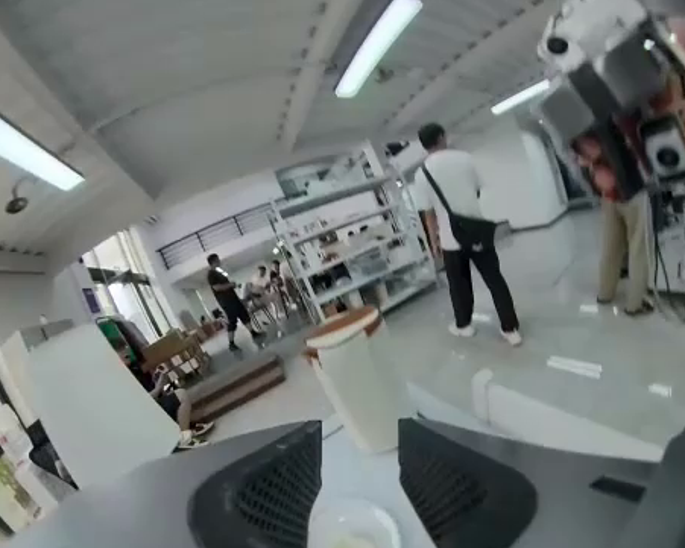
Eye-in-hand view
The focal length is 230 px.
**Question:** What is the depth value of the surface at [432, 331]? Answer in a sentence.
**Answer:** The depth of the surface at [432, 331] is 2.420 m.

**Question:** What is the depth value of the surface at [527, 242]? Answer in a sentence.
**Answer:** The depth of the surface at [527, 242] is 4.090 m.

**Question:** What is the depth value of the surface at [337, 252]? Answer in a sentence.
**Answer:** The depth of the surface at [337, 252] is 3.128 m.

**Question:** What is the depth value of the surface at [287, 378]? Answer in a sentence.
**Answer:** The depth of the surface at [287, 378] is 2.652 m.

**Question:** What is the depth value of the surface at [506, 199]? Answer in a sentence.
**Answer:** The depth of the surface at [506, 199] is 5.124 m.

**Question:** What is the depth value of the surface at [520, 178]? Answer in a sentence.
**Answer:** The depth of the surface at [520, 178] is 4.643 m.

